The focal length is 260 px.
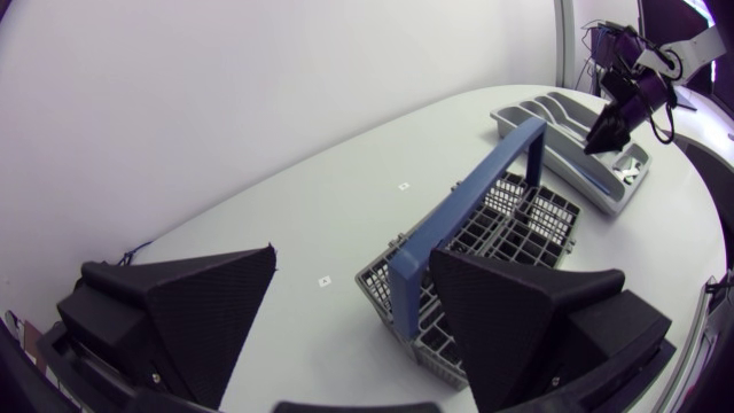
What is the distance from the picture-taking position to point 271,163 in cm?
66.3

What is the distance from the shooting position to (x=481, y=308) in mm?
63

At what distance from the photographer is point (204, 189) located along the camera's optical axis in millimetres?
614

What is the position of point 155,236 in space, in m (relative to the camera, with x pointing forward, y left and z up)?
(0.605, 0.606, -0.150)

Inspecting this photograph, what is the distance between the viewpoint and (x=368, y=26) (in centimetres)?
57.9

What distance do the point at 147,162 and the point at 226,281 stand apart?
66.7 centimetres

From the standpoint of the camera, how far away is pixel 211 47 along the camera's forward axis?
45.6cm

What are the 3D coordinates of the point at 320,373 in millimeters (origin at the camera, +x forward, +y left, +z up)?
(267, 45, -236)

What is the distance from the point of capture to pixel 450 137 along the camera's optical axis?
0.587 m

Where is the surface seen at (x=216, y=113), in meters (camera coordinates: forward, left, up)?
(0.537, 0.332, 0.177)

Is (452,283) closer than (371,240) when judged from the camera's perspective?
Yes

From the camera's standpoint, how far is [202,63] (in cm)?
46.4

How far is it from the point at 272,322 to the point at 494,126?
2.090 feet

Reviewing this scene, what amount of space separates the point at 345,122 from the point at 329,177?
0.188m

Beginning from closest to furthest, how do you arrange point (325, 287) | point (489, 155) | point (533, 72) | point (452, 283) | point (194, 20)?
point (452, 283) < point (489, 155) < point (325, 287) < point (194, 20) < point (533, 72)

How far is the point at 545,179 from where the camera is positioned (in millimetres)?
399

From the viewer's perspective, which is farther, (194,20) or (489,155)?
(194,20)

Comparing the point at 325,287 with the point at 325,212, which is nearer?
the point at 325,287

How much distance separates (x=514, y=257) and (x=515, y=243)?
26 mm

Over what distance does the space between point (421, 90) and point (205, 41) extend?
609 mm

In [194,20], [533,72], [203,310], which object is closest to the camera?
[203,310]

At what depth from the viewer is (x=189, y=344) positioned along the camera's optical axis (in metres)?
0.048

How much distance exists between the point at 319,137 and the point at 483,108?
47.1 centimetres
